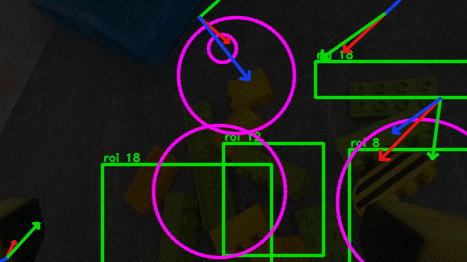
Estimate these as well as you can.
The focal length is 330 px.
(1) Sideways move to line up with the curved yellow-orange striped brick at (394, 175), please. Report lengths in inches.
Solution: Right 5.2 inches
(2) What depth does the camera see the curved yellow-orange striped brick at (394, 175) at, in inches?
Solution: ~8.9 inches
